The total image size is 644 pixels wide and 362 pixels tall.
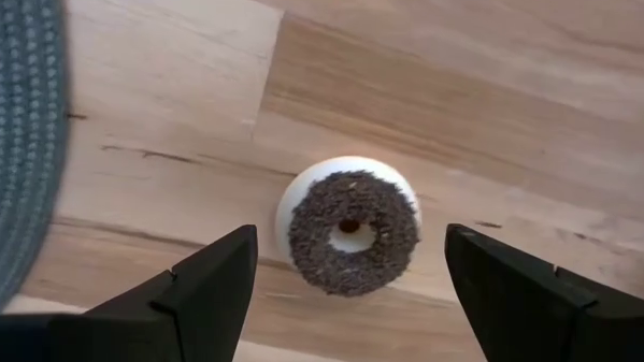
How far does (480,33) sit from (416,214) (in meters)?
0.063

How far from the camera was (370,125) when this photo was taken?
12.2 cm

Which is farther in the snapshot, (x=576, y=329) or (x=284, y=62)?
(x=284, y=62)

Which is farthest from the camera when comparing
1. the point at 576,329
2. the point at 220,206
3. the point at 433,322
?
the point at 433,322

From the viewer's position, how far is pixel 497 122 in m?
0.122

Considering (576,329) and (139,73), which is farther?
(139,73)

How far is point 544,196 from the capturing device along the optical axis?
13.2 centimetres

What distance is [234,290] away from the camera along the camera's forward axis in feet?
0.279

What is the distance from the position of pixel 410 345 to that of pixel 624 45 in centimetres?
14.0

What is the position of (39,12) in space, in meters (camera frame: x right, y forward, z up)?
(-0.084, 0.104, 0.050)

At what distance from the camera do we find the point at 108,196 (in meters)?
0.128

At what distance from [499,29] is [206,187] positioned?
11.3 cm

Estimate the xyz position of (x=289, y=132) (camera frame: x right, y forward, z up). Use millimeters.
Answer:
(-11, 122, 17)

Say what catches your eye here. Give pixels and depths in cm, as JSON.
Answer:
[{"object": "small donut", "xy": [349, 226], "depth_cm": 12.0}]

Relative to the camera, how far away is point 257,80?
0.378 feet

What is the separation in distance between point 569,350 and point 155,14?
0.134 m

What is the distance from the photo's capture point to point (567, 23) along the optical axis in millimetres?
111

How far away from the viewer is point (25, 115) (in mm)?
114
